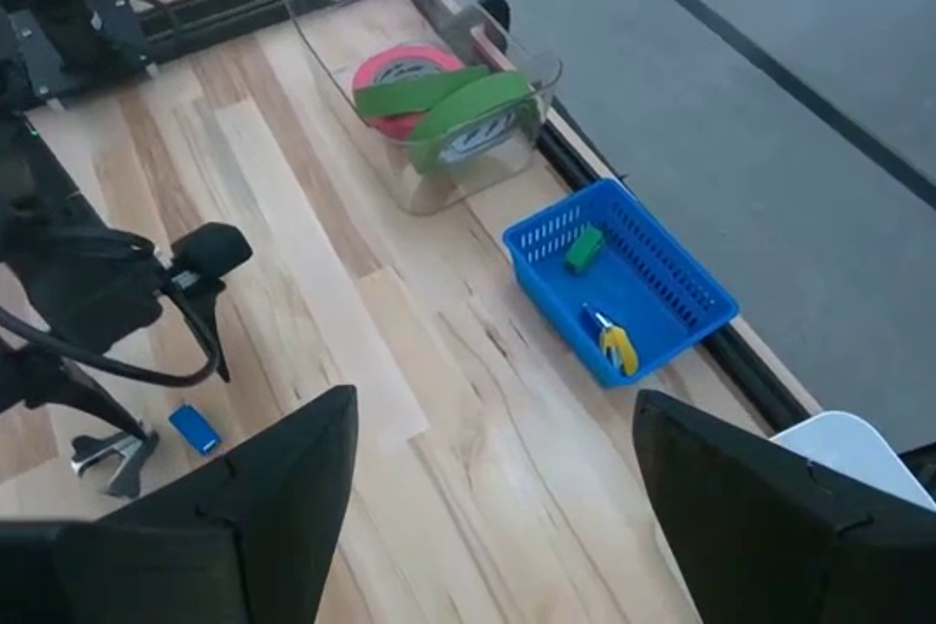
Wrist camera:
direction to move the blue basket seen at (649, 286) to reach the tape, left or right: left
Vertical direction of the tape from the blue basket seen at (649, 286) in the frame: up
